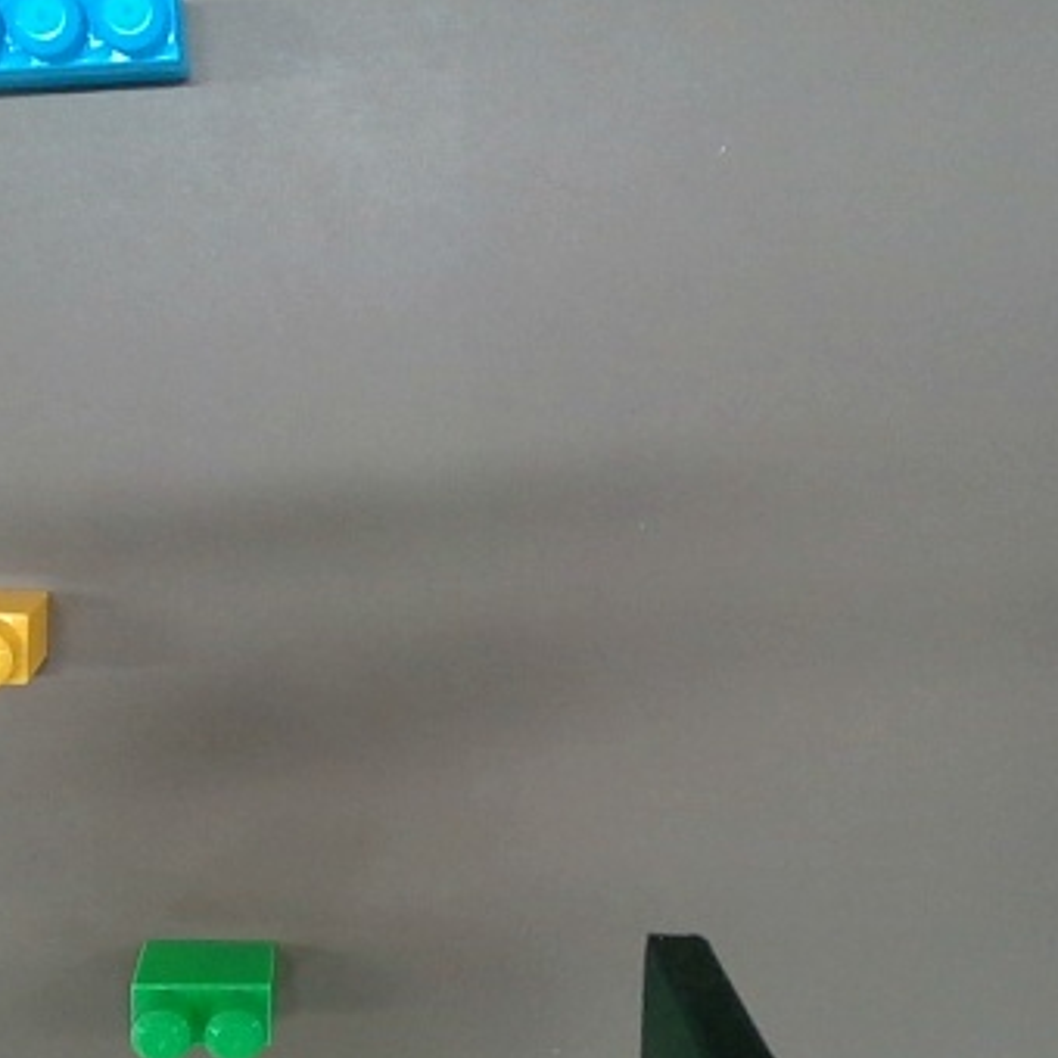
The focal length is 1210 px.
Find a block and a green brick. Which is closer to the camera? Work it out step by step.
Block: at (4, 38), depth ≈ 45.6 cm
Green brick: at (197, 991), depth ≈ 53.6 cm
Comparison: 45.6 < 53.6
Closer to the camera: block
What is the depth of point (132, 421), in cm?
52.5
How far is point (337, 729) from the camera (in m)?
0.555
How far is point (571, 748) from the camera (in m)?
0.561
